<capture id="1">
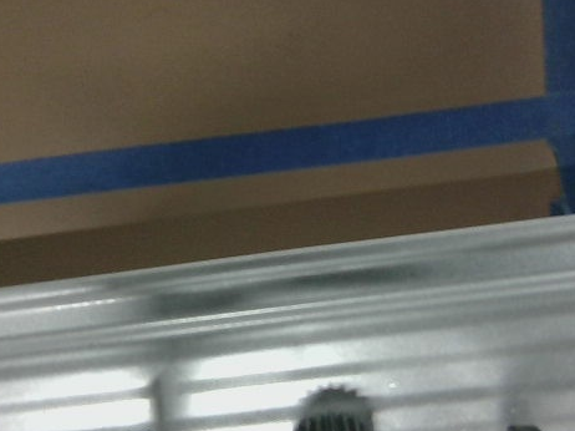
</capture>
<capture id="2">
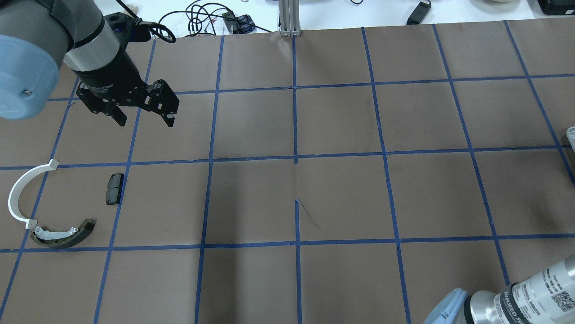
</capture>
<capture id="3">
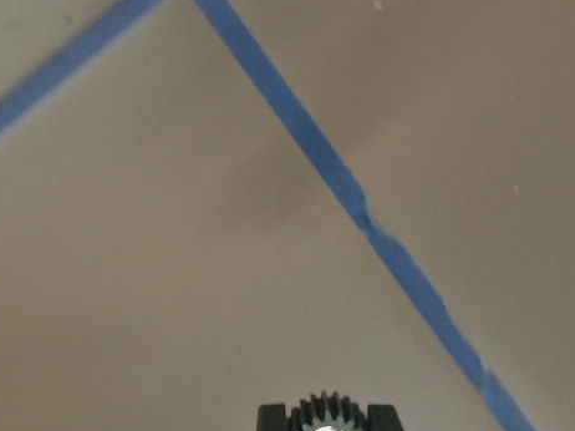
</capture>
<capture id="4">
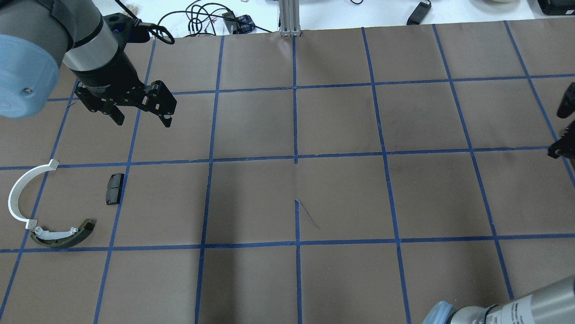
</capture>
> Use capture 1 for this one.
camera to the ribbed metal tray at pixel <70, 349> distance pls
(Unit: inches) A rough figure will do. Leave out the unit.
6
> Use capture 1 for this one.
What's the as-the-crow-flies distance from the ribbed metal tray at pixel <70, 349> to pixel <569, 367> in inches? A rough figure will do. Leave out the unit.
5
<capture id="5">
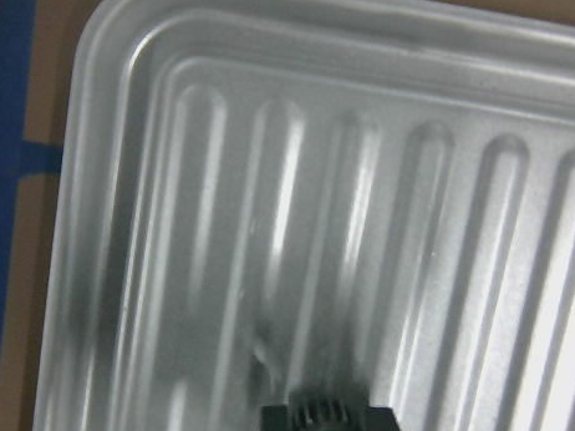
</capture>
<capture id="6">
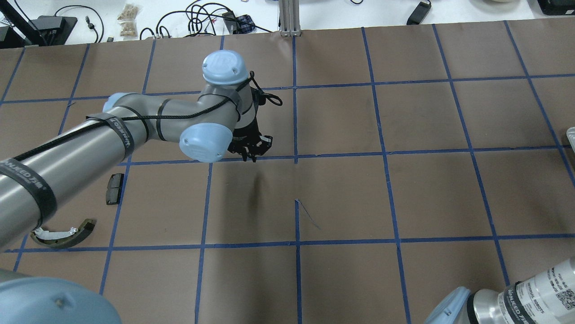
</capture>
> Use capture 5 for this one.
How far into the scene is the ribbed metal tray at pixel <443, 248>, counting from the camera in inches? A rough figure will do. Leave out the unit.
6
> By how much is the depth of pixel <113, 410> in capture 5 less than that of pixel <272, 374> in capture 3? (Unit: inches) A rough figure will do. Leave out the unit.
3
